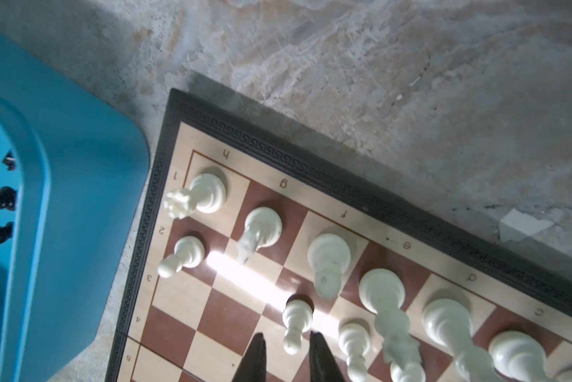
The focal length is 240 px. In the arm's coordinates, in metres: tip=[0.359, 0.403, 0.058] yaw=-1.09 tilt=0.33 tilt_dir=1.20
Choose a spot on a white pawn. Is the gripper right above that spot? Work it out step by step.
White pawn: at (295, 320)
Where the gripper would land: (295, 303)
Offset right in the image ≈ 0.001 m
Offset up in the image ≈ -0.007 m
Image right, in the arm's axes = (cos(yaw), sin(yaw)) = (cos(-1.09), sin(-1.09)) = (0.462, -0.887)
Image up, in the arm's axes = (-sin(yaw), cos(yaw)) = (0.887, 0.462)
Move = offset right · image right + offset up · image up = 0.001 · (0.462, -0.887) + (-0.007) · (0.887, 0.462) = (-0.006, -0.004) m
Goal = tip + move = (0.359, 0.403) + (-0.006, -0.004) = (0.353, 0.399) m
Distance to move = √((-0.006)² + (-0.004)²) = 0.007 m
Lined up (within 0.02 m)? 0.007 < 0.02, so yes
